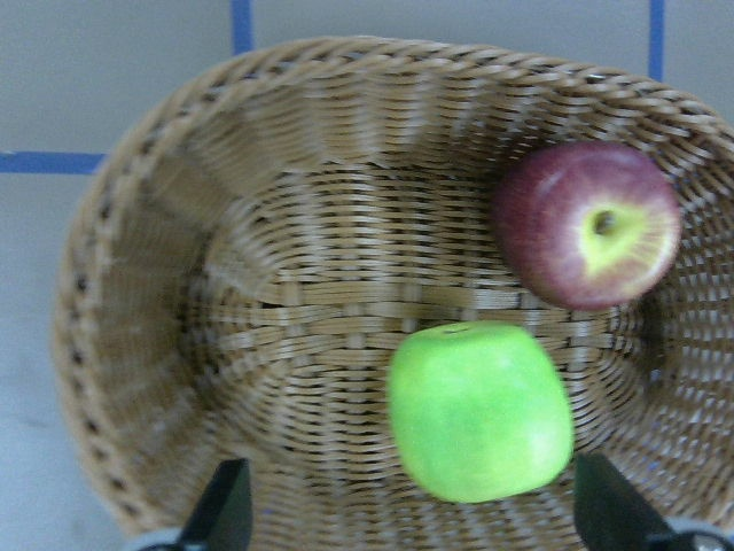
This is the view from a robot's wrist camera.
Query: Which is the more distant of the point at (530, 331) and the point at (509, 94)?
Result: The point at (530, 331).
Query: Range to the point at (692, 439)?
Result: Around 0.295 m.
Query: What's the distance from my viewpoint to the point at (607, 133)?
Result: Around 0.265 m.
